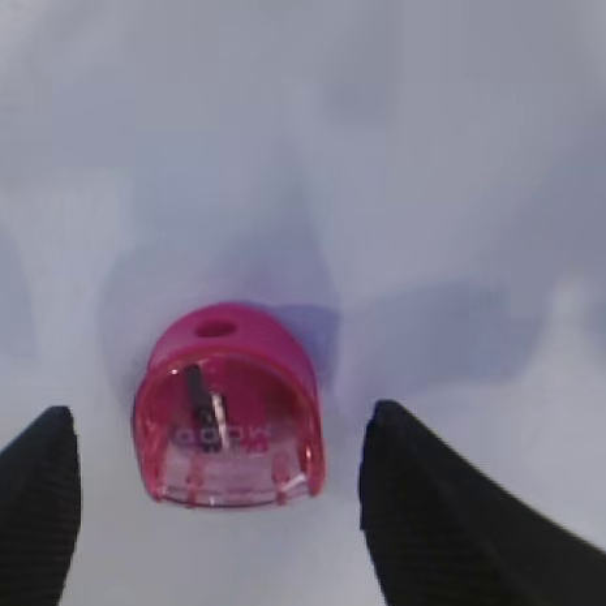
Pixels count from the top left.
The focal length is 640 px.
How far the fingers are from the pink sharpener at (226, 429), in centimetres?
0.3 centimetres
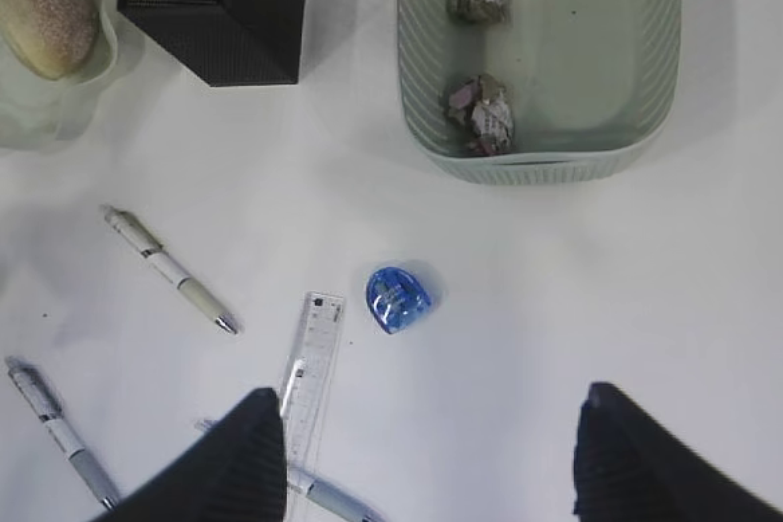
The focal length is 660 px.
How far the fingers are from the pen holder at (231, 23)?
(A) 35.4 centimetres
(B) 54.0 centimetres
A
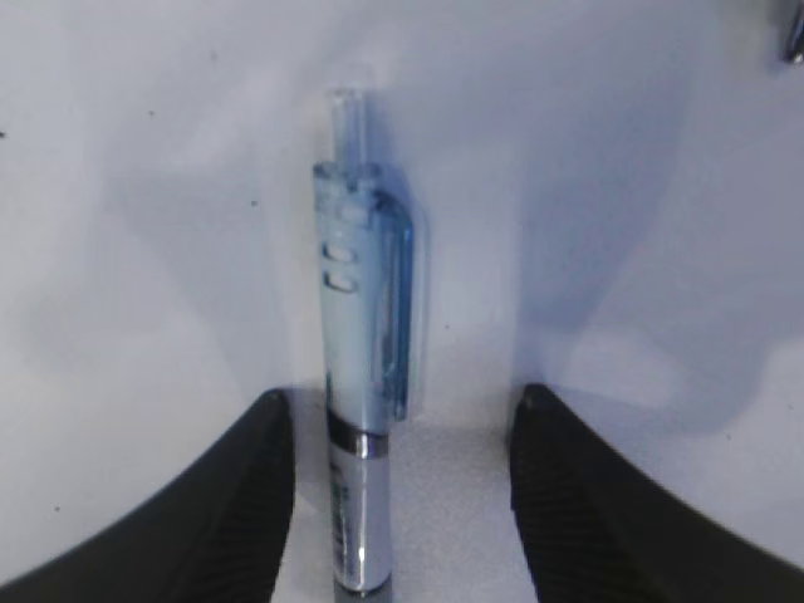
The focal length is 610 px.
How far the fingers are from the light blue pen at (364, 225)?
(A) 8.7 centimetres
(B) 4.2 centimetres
B
